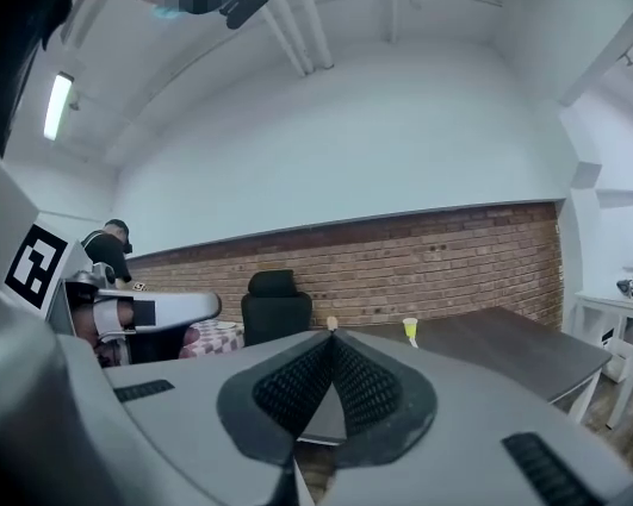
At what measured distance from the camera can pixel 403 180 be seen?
87.3 cm

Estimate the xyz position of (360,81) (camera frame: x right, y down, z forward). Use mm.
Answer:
(288, -1216, 944)

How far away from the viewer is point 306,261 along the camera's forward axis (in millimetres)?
1166

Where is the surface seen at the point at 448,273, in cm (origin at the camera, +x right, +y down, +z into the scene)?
(77.1, 12.9, 90.0)

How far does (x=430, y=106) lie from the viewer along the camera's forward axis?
0.806 metres

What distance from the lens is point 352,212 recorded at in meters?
0.955

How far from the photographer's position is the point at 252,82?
1.226 metres

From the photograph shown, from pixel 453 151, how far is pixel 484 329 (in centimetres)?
97.4

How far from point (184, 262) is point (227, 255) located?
591mm

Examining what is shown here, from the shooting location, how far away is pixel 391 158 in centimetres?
89.1

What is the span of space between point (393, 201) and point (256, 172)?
3.002 feet

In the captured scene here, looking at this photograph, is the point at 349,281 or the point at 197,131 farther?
the point at 197,131

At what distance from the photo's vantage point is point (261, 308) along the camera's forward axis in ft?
3.626

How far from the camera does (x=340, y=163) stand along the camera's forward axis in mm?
981

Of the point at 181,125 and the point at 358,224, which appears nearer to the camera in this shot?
the point at 358,224

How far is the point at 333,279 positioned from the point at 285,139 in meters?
0.984

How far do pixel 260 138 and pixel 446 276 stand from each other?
155.3 centimetres

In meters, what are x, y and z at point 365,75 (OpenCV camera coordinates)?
(0.326, -1.282, 0.933)

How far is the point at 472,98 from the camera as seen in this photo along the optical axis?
70.6 centimetres

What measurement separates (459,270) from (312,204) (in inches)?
37.81

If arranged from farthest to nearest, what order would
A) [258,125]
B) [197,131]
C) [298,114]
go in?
[197,131]
[258,125]
[298,114]

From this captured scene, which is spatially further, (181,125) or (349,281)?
(181,125)

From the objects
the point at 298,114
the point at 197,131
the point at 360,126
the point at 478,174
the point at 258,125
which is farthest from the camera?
the point at 197,131
